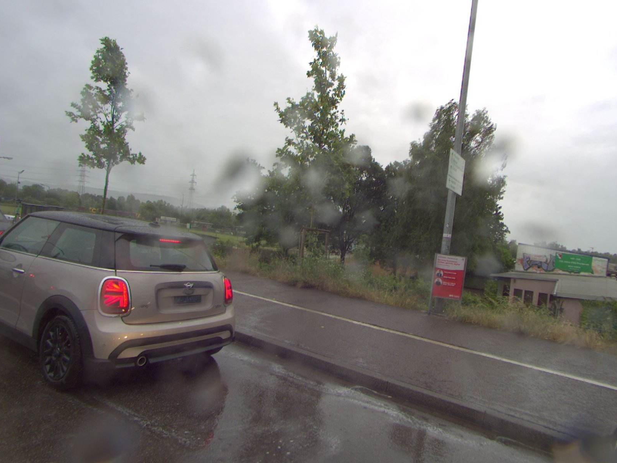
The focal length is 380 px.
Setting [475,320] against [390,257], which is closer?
[475,320]

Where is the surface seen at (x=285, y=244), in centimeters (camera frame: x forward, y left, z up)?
(4788, 275, -151)

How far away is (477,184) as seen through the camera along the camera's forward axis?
34.1 metres

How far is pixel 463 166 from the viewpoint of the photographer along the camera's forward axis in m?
7.95

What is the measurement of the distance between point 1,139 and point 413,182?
2709 centimetres

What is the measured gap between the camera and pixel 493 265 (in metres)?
47.8

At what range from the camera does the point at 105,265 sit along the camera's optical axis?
10.9 ft

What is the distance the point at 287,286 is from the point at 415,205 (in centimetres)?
2497

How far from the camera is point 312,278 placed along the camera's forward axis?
9.78m

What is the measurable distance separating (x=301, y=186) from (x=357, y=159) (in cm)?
246

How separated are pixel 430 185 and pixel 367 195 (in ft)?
42.7

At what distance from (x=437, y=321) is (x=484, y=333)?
2.99 feet

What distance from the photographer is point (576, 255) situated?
4618 centimetres

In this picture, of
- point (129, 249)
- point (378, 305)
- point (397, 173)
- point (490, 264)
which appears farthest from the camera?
point (490, 264)

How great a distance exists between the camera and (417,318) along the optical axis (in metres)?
7.32

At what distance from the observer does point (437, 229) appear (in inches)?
1265

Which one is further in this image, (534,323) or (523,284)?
(523,284)

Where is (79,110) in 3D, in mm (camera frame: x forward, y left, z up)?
(17163, 9801, 5008)

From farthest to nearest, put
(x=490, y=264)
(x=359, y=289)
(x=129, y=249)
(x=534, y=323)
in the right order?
(x=490, y=264), (x=359, y=289), (x=534, y=323), (x=129, y=249)

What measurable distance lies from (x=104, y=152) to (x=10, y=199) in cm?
649

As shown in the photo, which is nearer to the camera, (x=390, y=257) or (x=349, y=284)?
(x=349, y=284)

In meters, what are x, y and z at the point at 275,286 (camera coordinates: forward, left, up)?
(9.32, 0.78, -1.29)

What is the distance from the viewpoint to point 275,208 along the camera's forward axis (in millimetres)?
40980
